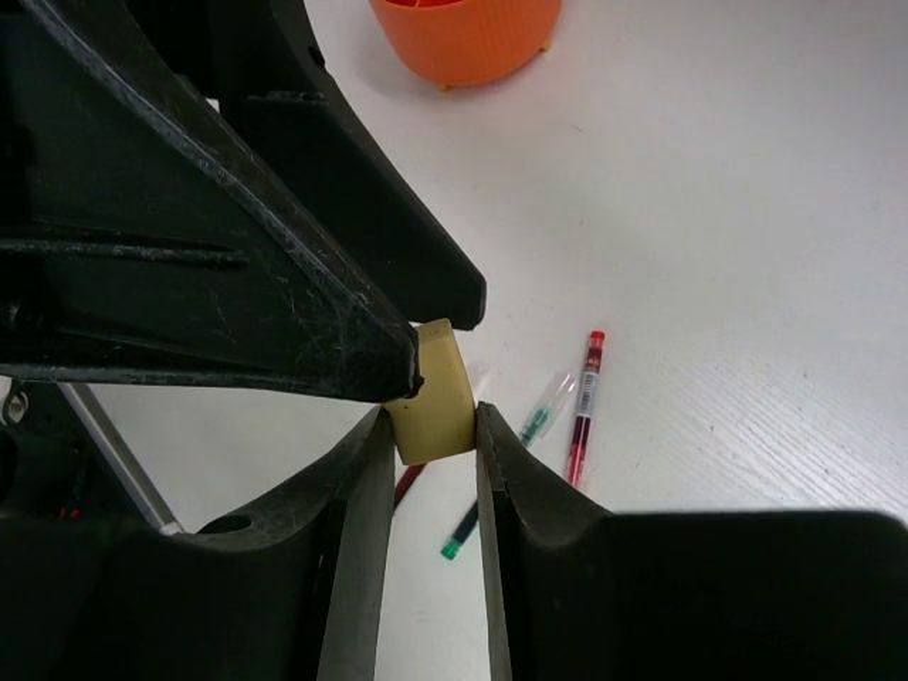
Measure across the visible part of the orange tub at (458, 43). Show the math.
Physical size ≈ 12.2 cm
Edges: (392, 44), (548, 44)
Size in pixels = 548 - 392 = 156 px
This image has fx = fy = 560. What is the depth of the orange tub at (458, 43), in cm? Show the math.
Distance from the camera = focal length · physical size / size in pixels = 560 · 12.2 / 156 = 43.8 cm
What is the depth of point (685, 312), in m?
0.366
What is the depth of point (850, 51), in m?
0.389
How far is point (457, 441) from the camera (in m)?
0.139
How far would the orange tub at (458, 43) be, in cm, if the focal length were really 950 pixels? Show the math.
Distance from the camera = focal length · physical size / size in pixels = 950 · 12.2 / 156 = 74.3 cm
